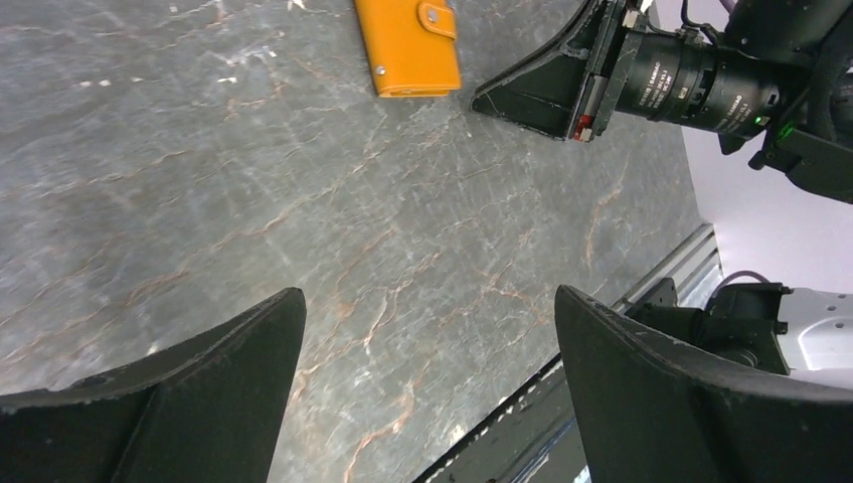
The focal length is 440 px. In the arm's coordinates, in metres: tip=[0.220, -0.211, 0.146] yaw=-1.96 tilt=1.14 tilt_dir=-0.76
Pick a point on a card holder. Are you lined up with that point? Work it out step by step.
Card holder: pixel (406, 25)
Where the gripper would land if lowered vertically: (282, 298)
Error right in the picture ≈ 0.074 m
Error up in the picture ≈ 0.194 m
Picture right, in the arm's axes = (cos(yaw), sin(yaw)) = (cos(-1.96), sin(-1.96)) = (-0.379, -0.925)
Picture up, in the arm's axes = (-sin(yaw), cos(yaw)) = (0.925, -0.379)
Move = error right × picture right + error up × picture up = 0.074 × (-0.379, -0.925) + 0.194 × (0.925, -0.379) = (0.151, -0.142) m
Target = tip + move = (0.220, -0.211) + (0.151, -0.142) = (0.371, -0.353) m
Distance to move = √(0.151² + (-0.142)²) = 0.207 m
Lined up (within 0.02 m)? 0.207 ≥ 0.02, so no
